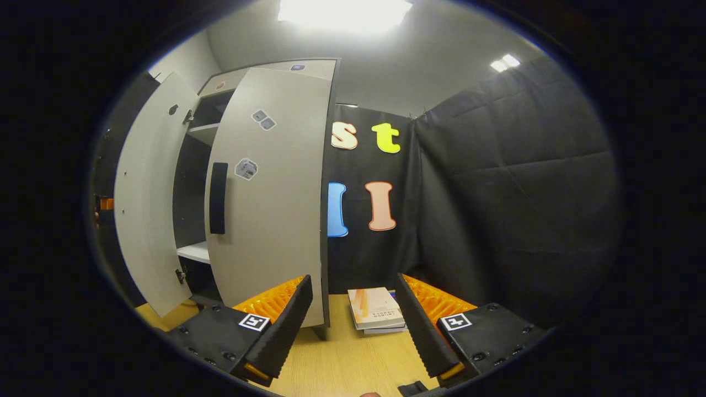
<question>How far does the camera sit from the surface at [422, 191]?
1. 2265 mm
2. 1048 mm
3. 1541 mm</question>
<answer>2</answer>
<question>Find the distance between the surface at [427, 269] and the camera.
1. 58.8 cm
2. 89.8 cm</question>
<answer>2</answer>
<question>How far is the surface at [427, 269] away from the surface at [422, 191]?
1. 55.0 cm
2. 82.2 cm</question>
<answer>1</answer>
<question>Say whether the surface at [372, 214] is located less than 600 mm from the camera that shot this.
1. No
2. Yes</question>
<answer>1</answer>
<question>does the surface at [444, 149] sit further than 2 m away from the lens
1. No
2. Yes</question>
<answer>1</answer>
